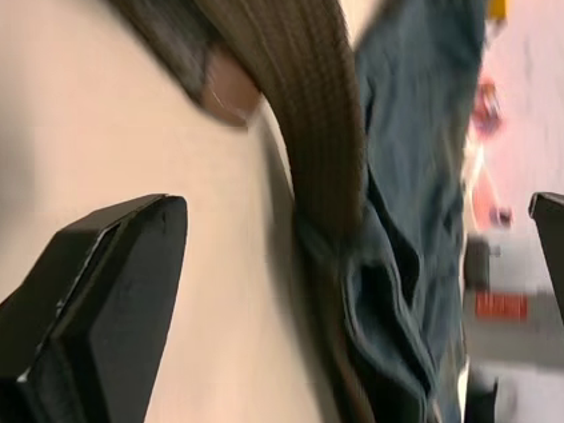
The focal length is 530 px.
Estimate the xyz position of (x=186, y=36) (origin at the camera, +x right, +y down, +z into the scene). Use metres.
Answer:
(-0.027, -0.049, 0.149)

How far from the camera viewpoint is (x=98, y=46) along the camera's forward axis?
0.407ft

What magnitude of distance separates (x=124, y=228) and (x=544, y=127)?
816 millimetres

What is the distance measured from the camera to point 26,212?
11.0 cm

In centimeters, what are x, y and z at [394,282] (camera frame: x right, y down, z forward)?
(5.1, 3.2, 24.0)

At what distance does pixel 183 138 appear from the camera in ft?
0.506

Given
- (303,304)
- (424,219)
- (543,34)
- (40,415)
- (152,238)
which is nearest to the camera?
(40,415)

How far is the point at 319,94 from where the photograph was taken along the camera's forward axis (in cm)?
17.4

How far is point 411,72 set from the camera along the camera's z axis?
1.151 feet

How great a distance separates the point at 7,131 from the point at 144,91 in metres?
0.041

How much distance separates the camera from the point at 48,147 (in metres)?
0.114

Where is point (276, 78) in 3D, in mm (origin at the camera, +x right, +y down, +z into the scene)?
(-2, -43, 171)

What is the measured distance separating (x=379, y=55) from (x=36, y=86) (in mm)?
220

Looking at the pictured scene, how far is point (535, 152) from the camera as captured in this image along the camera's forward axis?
793 millimetres

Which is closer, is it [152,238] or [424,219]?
[152,238]

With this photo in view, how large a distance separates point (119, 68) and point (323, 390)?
18.2 centimetres

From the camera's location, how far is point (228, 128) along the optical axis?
17.8 centimetres

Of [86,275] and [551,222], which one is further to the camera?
[551,222]

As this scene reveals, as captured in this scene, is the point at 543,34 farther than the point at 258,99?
Yes

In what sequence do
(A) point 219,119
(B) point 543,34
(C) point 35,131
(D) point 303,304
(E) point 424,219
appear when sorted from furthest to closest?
(B) point 543,34
(E) point 424,219
(D) point 303,304
(A) point 219,119
(C) point 35,131

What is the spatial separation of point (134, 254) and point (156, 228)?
0.037ft

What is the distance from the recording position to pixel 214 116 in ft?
0.561
